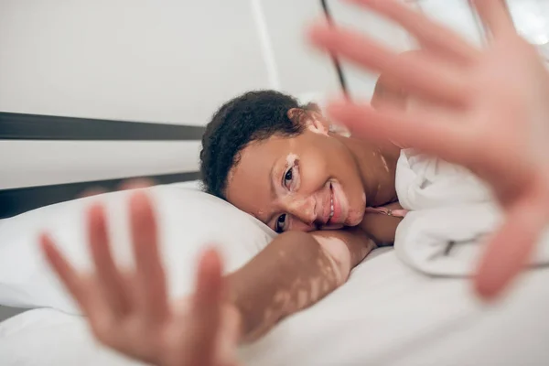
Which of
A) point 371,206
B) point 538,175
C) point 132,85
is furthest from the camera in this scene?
point 132,85

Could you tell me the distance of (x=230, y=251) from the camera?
2.40 ft

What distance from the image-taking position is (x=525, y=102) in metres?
0.33

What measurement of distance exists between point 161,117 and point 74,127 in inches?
16.1

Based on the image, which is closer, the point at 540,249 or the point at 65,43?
the point at 540,249

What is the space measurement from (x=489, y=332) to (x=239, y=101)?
807 millimetres

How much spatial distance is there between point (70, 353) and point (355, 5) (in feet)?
1.73

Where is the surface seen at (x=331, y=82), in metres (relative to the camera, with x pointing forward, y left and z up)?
(2.49, -0.34, 0.59)

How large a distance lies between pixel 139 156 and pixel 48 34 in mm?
432

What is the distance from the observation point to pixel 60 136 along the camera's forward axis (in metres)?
1.06

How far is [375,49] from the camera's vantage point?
32 cm

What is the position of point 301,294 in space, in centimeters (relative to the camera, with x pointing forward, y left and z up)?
(57, -4, -15)

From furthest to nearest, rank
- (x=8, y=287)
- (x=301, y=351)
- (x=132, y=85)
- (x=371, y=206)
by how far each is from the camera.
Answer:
(x=132, y=85), (x=371, y=206), (x=8, y=287), (x=301, y=351)

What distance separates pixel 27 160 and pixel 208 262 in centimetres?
96

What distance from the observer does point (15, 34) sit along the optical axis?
1.04 metres

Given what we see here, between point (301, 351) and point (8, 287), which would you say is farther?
point (8, 287)

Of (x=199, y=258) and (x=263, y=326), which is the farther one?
(x=263, y=326)

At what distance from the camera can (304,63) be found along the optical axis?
93.7 inches

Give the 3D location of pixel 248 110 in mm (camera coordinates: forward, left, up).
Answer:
(1019, 63, 175)

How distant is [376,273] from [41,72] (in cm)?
98

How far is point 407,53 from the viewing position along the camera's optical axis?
0.33 meters

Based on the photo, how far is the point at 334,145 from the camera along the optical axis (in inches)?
39.0

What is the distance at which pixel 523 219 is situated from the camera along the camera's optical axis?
290mm
